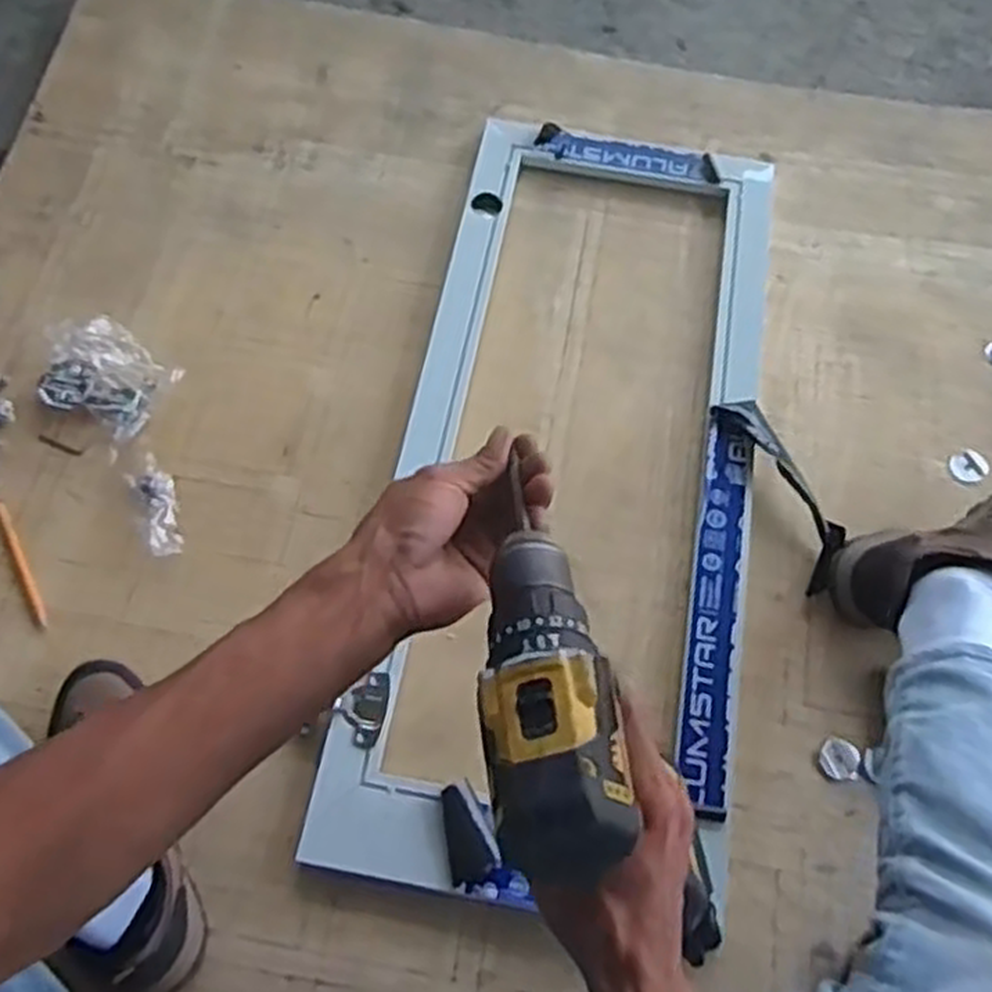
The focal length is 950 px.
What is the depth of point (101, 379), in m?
0.903
